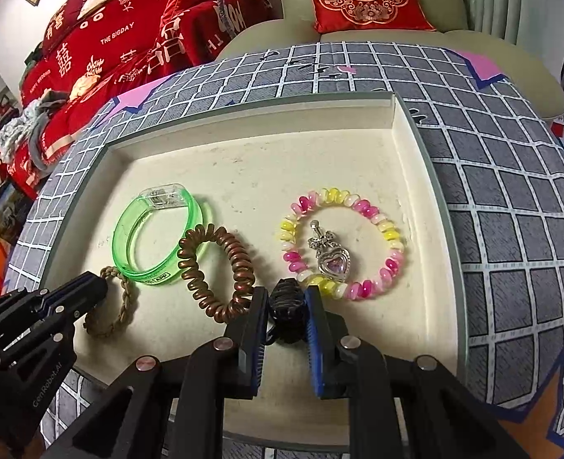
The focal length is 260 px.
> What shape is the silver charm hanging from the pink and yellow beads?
The silver charm is heart-shaped.
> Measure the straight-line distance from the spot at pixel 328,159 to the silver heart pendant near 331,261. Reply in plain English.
About 8.3 cm.
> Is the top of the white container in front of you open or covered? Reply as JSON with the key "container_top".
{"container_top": "open"}
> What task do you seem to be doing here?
I seem to be picking up or placing a small black object among the bracelets and bands in a tray.
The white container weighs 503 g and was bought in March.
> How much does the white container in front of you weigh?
The white container weighs 503 g.
